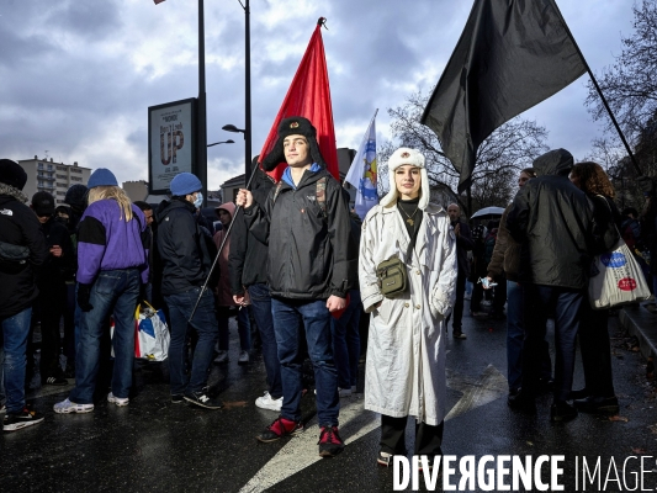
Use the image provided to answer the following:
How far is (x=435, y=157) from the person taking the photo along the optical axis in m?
41.0

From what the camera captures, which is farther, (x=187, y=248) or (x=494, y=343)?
(x=494, y=343)

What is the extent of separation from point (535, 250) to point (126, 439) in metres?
3.40

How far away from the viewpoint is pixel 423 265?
380cm

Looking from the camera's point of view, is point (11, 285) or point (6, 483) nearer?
point (6, 483)

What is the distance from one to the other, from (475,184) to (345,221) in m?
41.7

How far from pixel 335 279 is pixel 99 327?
8.14 feet

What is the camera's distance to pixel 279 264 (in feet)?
14.1

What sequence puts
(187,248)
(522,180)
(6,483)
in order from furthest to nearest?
(522,180) → (187,248) → (6,483)

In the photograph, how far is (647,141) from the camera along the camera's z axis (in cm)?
2789

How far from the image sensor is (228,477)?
12.3 ft

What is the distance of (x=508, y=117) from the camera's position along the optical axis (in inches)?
184

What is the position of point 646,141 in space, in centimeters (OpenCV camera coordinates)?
(1455, -482, 2789)

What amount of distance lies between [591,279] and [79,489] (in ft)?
12.9

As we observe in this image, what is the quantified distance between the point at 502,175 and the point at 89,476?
40.2 meters

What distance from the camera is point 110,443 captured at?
4518 mm

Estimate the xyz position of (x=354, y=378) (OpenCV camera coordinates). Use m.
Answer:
(0.25, 1.27, 5.93)

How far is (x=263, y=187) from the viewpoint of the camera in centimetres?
501

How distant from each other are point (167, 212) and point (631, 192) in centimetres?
3785

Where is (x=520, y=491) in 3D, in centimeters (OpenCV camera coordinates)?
(110, 140, 350)

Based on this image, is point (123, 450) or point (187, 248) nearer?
point (123, 450)

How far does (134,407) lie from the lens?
217 inches

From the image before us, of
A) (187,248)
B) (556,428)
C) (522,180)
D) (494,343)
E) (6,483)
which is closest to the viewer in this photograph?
(6,483)
